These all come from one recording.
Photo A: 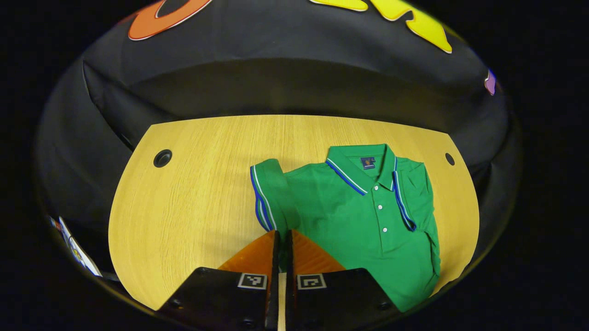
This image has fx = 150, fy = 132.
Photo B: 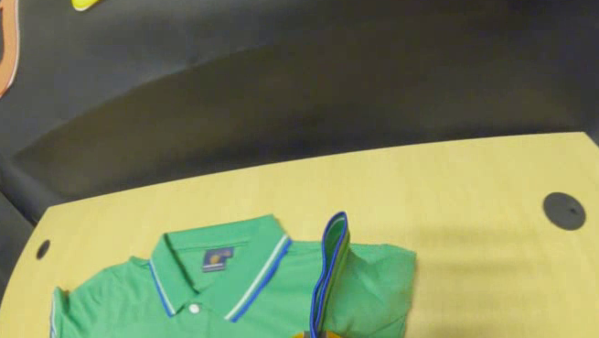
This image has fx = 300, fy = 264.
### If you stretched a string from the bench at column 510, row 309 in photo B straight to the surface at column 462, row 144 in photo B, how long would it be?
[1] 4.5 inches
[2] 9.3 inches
[2] 9.3 inches

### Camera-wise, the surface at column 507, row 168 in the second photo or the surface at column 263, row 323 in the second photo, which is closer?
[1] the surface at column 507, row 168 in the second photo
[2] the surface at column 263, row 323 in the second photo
[2] the surface at column 263, row 323 in the second photo

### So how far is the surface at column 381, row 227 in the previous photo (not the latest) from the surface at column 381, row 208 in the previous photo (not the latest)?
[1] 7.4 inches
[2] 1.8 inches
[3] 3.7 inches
[2] 1.8 inches

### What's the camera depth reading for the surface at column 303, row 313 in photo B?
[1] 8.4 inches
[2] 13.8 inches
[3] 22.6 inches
[1] 8.4 inches

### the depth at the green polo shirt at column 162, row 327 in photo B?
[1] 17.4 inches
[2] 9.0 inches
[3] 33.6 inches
[2] 9.0 inches

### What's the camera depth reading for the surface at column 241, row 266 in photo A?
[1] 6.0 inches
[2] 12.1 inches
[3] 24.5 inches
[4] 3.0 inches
[4] 3.0 inches

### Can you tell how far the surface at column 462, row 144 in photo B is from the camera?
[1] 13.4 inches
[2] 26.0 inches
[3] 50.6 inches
[1] 13.4 inches

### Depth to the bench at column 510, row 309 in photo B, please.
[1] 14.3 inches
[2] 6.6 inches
[2] 6.6 inches

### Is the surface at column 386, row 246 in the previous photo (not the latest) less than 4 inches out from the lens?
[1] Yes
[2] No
[2] No

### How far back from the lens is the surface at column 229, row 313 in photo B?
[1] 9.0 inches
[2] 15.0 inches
[1] 9.0 inches

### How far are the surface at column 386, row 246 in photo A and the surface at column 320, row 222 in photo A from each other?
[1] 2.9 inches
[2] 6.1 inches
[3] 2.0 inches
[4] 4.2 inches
[2] 6.1 inches

